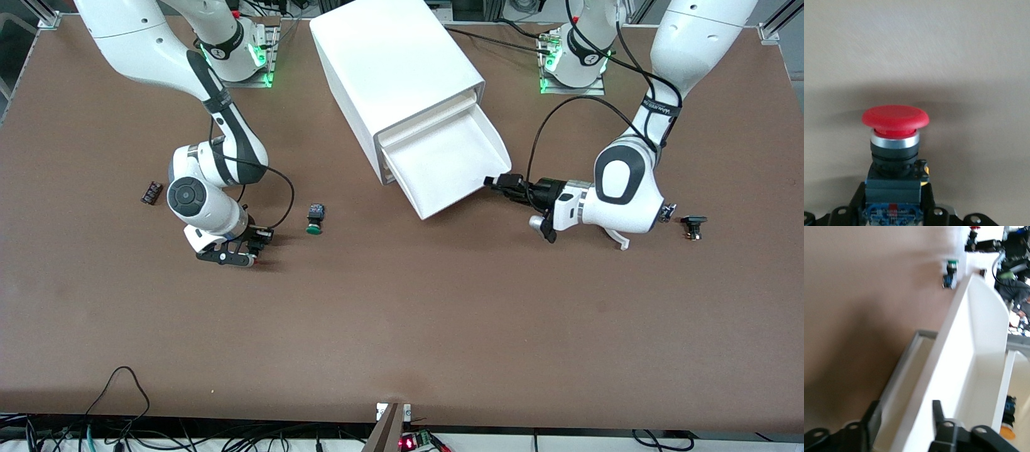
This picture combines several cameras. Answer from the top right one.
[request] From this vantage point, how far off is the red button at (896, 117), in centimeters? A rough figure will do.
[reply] 12 centimeters
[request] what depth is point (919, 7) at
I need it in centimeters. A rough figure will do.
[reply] 14 centimeters
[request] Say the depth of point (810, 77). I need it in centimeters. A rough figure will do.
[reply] 15 centimeters
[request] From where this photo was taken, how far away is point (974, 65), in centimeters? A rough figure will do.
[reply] 15 centimeters
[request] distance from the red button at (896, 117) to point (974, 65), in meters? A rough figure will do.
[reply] 0.07 meters
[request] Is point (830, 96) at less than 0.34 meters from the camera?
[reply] yep
